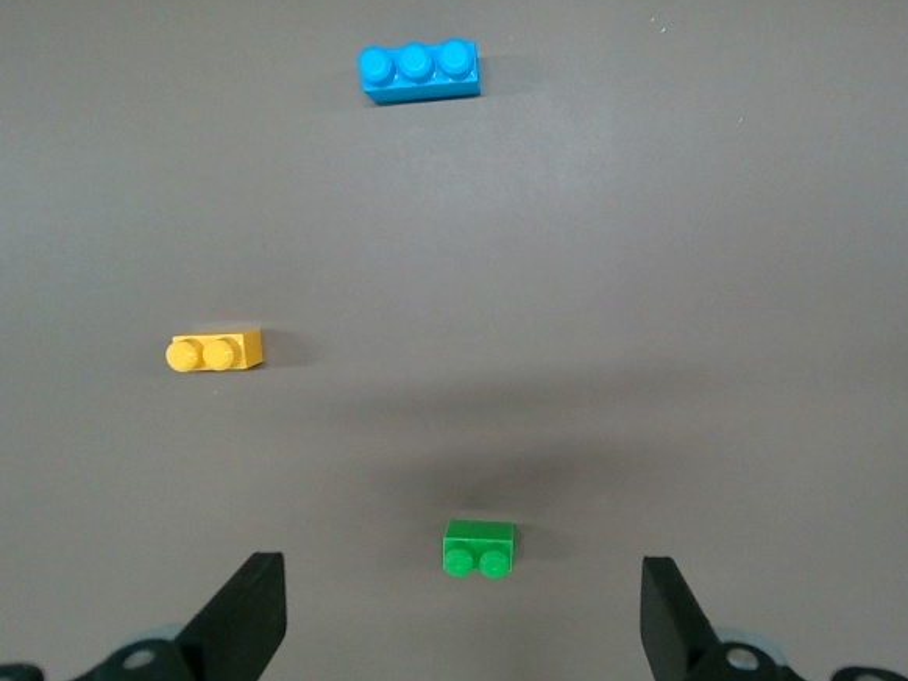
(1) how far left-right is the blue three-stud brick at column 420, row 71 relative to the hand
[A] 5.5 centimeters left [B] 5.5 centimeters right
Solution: [A]
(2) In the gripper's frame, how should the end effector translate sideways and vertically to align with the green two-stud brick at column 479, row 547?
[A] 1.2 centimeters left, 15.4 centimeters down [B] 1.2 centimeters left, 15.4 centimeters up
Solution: [A]
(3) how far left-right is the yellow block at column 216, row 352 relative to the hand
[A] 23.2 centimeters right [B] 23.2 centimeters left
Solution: [B]
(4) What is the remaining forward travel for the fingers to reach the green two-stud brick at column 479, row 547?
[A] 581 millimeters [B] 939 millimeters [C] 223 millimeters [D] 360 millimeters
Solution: [D]
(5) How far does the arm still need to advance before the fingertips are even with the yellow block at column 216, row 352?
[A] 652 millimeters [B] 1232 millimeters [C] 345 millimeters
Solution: [C]
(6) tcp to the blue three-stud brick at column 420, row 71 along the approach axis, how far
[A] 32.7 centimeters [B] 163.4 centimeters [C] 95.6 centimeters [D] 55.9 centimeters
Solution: [A]
